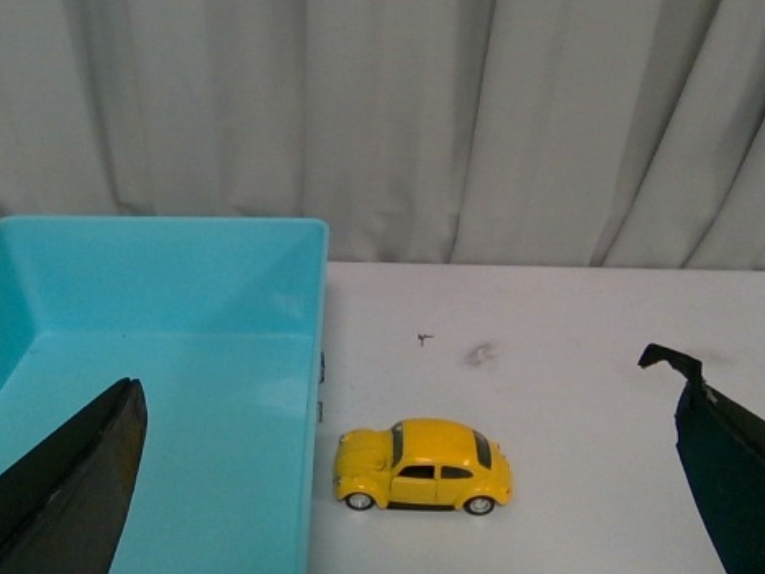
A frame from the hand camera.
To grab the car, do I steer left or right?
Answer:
Should be right.
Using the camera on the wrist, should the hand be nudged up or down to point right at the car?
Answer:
Direction: down.
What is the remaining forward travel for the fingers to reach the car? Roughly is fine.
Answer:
7 in ahead.
